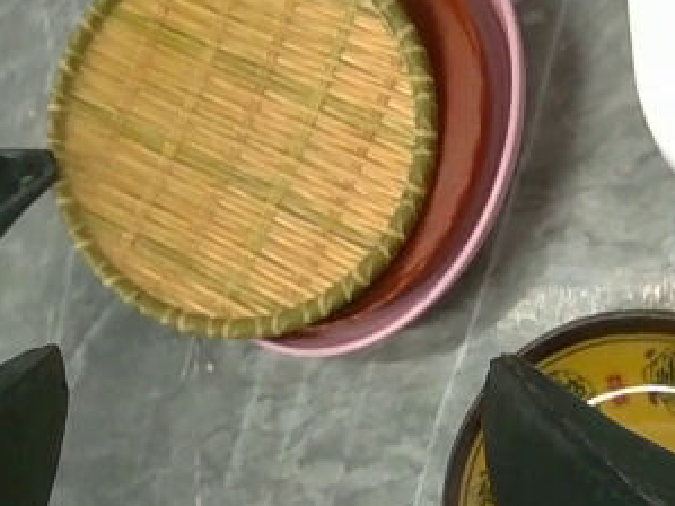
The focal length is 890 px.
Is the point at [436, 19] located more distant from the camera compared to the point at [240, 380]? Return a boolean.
False
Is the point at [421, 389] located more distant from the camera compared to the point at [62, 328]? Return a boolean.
False
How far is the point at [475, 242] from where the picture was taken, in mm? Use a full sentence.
The estimated depth of the point at [475, 242] from the camera is 323 millimeters.
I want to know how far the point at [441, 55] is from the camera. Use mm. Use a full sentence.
The point at [441, 55] is at a depth of 348 millimeters.
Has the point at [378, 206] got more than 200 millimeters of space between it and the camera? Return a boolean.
True
